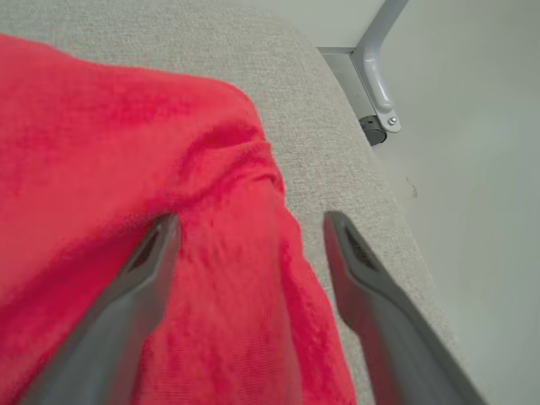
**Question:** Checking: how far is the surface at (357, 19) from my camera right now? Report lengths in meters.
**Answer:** approximately 0.664 m

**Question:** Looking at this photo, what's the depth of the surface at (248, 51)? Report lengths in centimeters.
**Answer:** approximately 26.7 cm

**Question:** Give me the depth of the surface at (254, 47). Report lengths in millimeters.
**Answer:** approximately 273 mm

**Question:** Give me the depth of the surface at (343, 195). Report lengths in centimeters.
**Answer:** approximately 23.0 cm

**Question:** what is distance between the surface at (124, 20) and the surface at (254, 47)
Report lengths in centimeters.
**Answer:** approximately 9.6 cm

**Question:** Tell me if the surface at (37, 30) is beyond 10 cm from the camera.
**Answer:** yes

